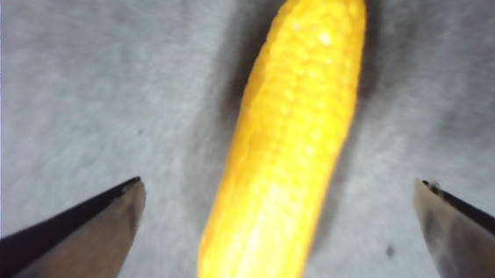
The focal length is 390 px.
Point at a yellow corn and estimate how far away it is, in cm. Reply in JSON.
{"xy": [299, 98], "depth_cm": 12.8}
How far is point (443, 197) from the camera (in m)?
0.10
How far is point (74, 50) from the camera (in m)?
0.17
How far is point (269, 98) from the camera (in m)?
0.13
